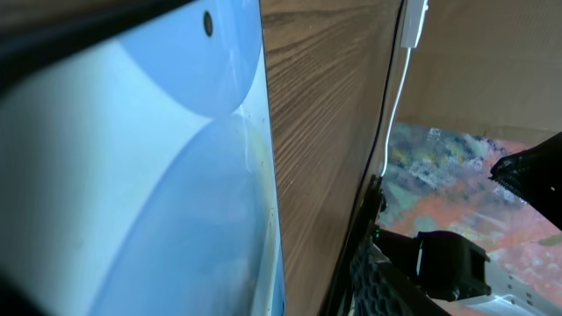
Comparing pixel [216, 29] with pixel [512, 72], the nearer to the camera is pixel [216, 29].
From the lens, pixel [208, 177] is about 8.1 centimeters away.
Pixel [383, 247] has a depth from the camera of 40.5 centimeters.
